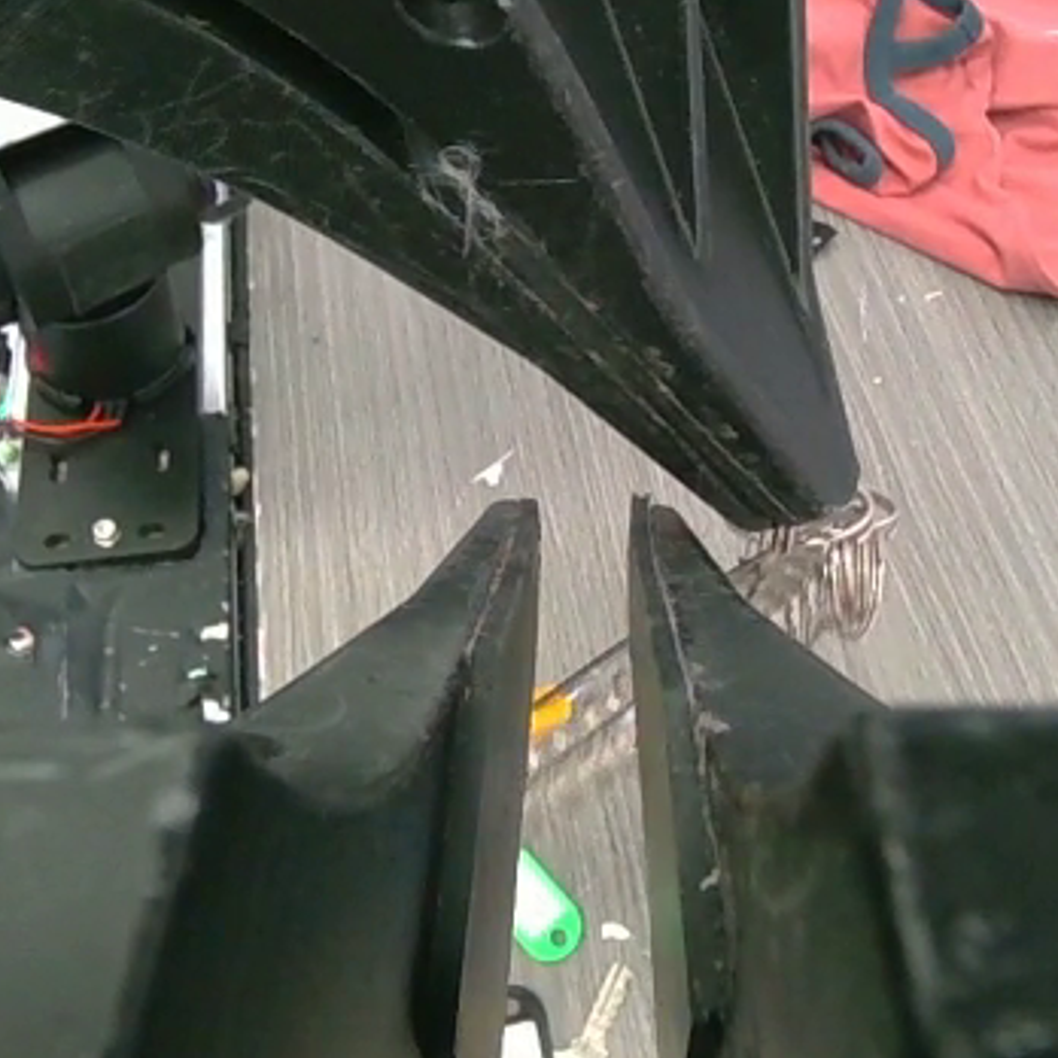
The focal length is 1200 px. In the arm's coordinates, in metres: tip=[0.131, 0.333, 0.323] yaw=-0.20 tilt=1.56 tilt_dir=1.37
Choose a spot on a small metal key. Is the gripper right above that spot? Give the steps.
Small metal key: at (603, 1010)
Going straight down, the gripper lands at: (580, 527)
Gap right in the picture: about 0.041 m
Gap up in the picture: about 0.007 m (measured in the arm's xy plane; from this camera angle, the point appears below the landing spot)
Picture right, in the arm's axes = (cos(yaw), sin(yaw)) = (cos(-0.20), sin(-0.20)) = (0.980, -0.199)
Picture up, in the arm's axes = (-sin(yaw), cos(yaw)) = (0.199, 0.980)
Move = gap right * picture right + gap up * picture up = 0.041 * (0.980, -0.199) + 0.007 * (0.199, 0.980) = (0.042, -0.001) m
Goal = tip + move = (0.131, 0.333) + (0.042, -0.001) = (0.173, 0.332) m
Distance to move = sqrt(0.042^2 + (-0.001)^2) = 0.042 m
Lined up (within 0.02 m)? 0.042 >= 0.02, so no
